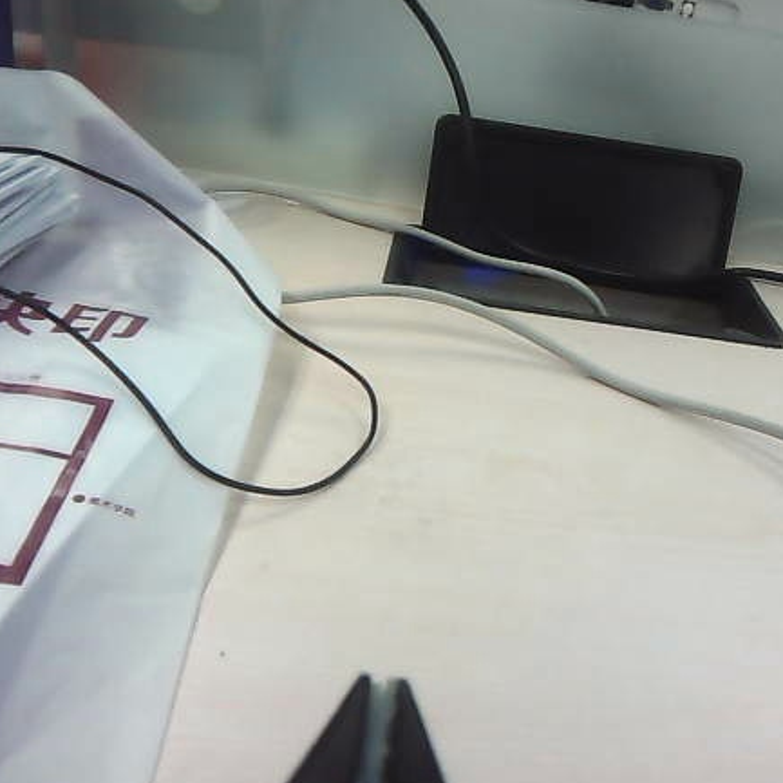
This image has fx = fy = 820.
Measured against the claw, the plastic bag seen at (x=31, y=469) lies left.
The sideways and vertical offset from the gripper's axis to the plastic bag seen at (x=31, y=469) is 0.144 meters left and 0.095 meters down.
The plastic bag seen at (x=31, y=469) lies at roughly 0.292 meters from the camera.
